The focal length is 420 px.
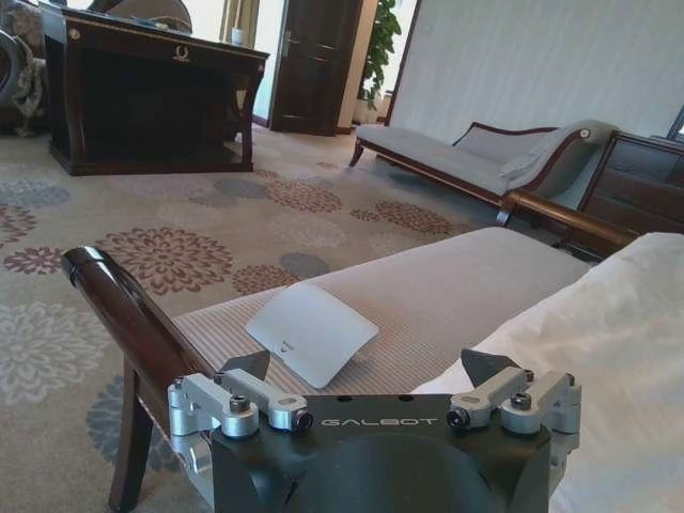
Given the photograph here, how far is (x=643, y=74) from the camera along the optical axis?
9.500 ft

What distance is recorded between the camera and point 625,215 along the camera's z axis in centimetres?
273.6

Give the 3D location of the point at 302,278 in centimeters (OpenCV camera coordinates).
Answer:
(-18.4, 7.2, 185.2)

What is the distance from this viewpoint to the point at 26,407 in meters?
0.988

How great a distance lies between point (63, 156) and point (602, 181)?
3.286 metres

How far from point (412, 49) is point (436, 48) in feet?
0.890

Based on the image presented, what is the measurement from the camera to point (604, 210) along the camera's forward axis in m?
2.808

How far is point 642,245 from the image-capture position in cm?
116.5

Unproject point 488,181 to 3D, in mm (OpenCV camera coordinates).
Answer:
(1021, -575, 2992)

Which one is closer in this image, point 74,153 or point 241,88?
point 74,153

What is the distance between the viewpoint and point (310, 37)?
4263 mm

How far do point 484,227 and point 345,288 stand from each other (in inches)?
92.28

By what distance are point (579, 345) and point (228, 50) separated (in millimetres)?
2581

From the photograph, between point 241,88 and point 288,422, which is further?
point 241,88

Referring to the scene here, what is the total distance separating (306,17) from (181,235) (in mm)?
3197

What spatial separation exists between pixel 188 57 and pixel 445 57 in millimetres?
2423

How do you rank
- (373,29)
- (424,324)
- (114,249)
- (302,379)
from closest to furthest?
(302,379), (424,324), (114,249), (373,29)

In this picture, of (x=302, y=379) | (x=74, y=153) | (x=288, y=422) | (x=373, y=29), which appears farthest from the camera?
(x=373, y=29)

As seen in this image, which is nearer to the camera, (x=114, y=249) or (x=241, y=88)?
(x=114, y=249)

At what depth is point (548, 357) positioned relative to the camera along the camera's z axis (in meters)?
0.509

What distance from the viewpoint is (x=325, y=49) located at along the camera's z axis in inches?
174.51

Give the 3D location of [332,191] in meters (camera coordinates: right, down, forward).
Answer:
(-0.088, -0.507, 3.049)

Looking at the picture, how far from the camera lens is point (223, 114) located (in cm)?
312.1
